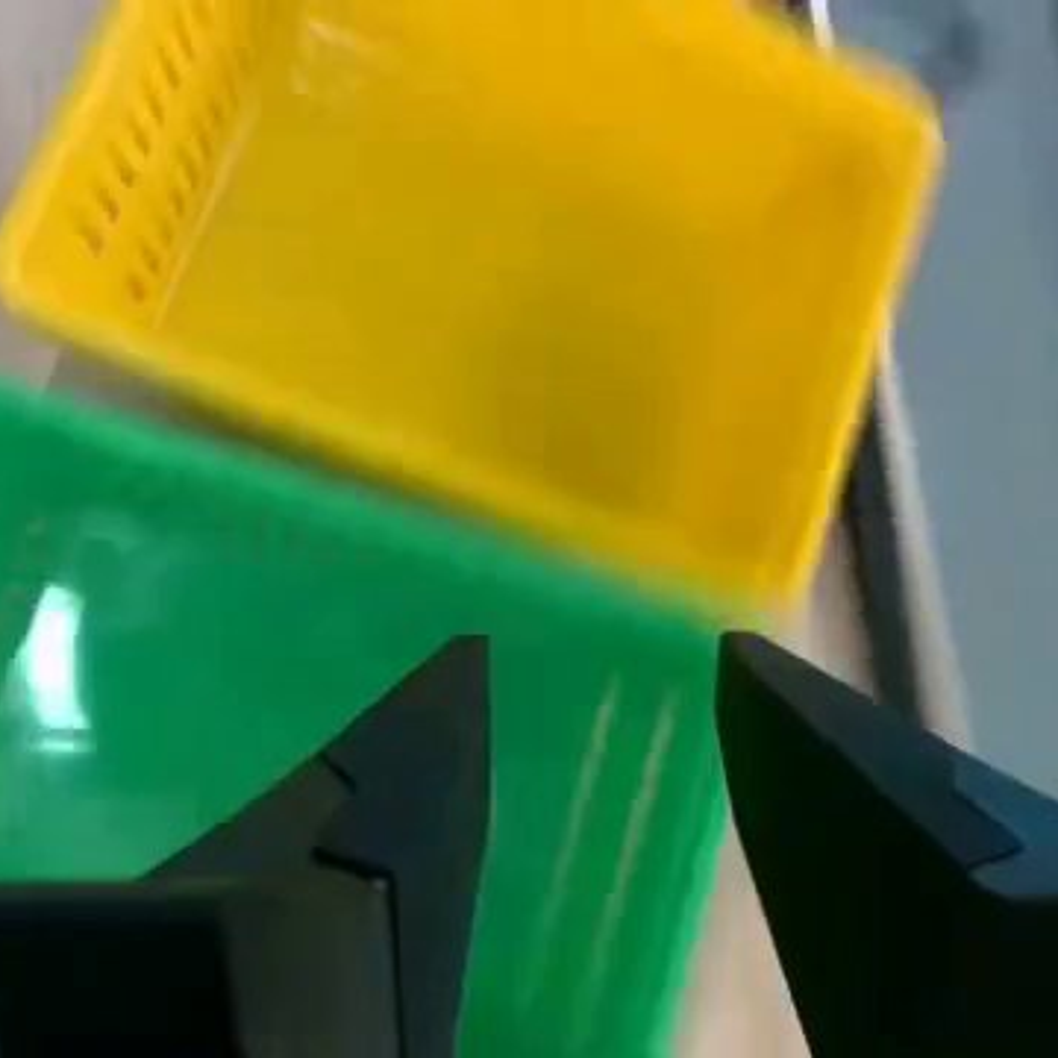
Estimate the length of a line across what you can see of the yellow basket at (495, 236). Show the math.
Actual span ≈ 15.2 cm
Edge pixels: (86, 65), (870, 359)
Span in pixels = sqrt((870 - 86)^2 + (359 - 65)^2) = 837 px
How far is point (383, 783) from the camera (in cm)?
7.1
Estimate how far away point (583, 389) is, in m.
0.246
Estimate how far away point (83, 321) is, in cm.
16.0
